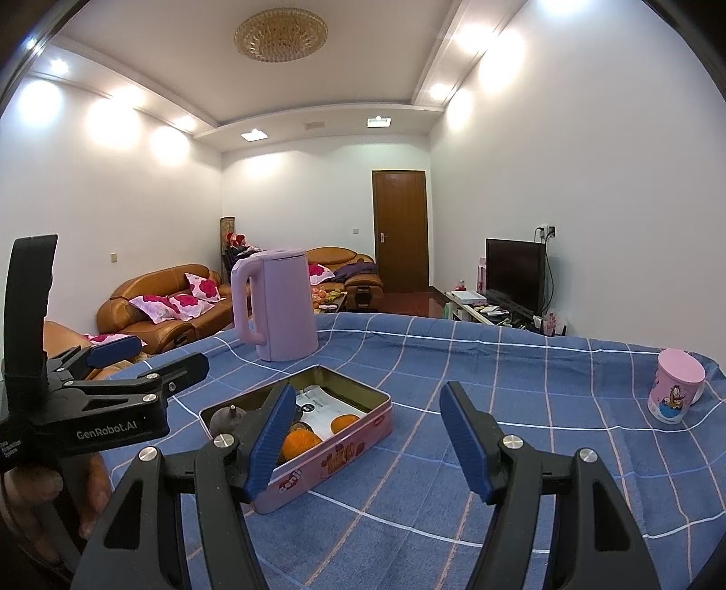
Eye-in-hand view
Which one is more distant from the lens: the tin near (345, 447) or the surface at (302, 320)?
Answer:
surface at (302, 320)
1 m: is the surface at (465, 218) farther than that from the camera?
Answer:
yes
